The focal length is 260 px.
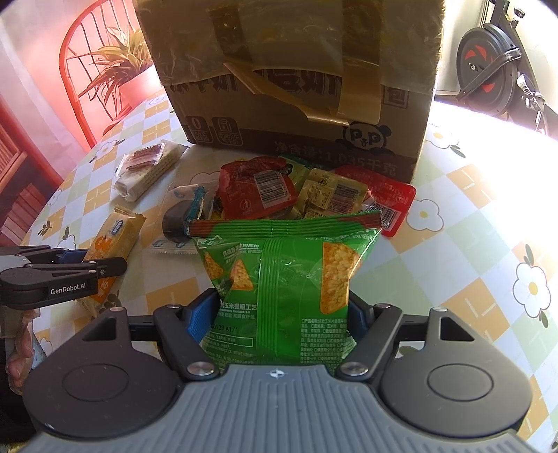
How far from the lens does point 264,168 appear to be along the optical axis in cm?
23.9

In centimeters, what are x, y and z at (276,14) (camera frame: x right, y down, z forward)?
(0.0, -16.4, 14.5)

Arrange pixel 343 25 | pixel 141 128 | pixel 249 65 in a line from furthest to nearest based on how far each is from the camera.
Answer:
1. pixel 141 128
2. pixel 249 65
3. pixel 343 25

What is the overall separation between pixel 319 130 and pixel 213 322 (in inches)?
7.62

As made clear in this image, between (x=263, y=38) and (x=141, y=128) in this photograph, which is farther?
(x=141, y=128)

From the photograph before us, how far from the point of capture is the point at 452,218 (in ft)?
0.680

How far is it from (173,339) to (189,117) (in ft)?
0.952

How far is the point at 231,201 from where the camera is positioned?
232mm

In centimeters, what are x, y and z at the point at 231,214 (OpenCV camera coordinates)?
(-4.0, -1.6, 23.2)

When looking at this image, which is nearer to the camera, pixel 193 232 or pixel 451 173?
pixel 193 232

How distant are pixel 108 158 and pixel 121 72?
0.279 metres

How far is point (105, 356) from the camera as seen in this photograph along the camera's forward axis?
53mm

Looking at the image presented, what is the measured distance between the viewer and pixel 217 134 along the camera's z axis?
0.967ft

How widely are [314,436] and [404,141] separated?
0.225 meters

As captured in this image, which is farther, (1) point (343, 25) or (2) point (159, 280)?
(2) point (159, 280)

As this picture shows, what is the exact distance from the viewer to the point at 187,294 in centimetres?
21.5

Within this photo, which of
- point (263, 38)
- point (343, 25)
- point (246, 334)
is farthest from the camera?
point (263, 38)

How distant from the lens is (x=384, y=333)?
72 millimetres

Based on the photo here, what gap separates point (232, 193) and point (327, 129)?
0.351ft

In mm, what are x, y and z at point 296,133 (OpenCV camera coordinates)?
(20, -98, 246)

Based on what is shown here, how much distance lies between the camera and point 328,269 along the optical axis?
0.116m

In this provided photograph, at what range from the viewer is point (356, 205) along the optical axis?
217 millimetres

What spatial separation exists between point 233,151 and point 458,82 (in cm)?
163.4
